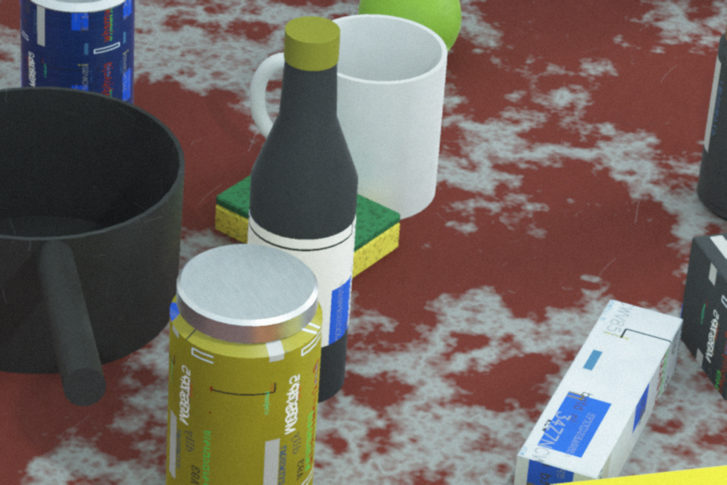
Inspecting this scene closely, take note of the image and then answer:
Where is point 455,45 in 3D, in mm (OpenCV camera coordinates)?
(66, -141, 1906)

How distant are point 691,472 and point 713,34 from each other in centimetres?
57.1

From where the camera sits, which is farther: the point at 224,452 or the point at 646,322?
the point at 646,322

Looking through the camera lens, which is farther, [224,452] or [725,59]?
[725,59]

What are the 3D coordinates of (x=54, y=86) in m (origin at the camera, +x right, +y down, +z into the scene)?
(-0.200, -0.101, 1.727)

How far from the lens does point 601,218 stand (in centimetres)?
172.7

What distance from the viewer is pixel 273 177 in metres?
1.466

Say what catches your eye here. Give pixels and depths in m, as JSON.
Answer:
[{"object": "bottle", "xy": [310, 184], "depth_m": 1.462}, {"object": "mug", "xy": [382, 111], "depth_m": 1.661}]

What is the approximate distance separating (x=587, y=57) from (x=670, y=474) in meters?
0.525

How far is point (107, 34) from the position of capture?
1.712 m

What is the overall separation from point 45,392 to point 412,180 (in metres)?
0.297

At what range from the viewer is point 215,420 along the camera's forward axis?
1388 millimetres

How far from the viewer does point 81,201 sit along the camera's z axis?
1676 millimetres

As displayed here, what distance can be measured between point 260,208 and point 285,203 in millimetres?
20

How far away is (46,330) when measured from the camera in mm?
1534

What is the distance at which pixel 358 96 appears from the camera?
1.657 m

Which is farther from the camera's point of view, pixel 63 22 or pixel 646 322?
pixel 63 22

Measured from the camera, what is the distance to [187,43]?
6.183 feet
